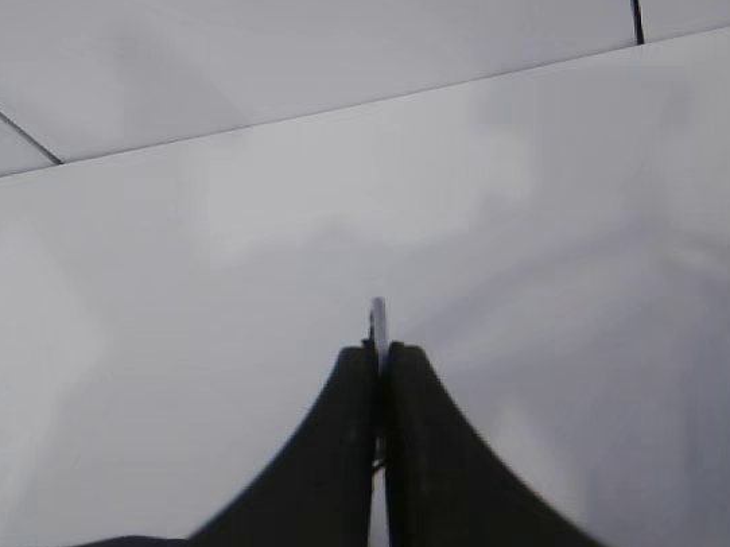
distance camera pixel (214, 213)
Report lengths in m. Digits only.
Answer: 0.378
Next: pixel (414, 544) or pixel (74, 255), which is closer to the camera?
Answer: pixel (414, 544)
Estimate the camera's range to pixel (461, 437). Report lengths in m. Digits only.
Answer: 0.087
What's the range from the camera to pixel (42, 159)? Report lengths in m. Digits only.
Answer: 0.486
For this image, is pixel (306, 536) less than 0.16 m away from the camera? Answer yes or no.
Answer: Yes.
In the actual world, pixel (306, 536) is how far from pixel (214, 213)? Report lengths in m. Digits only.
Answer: 0.328
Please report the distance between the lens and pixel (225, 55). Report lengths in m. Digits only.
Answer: 0.360
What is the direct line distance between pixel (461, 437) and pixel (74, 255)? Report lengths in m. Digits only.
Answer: 0.377
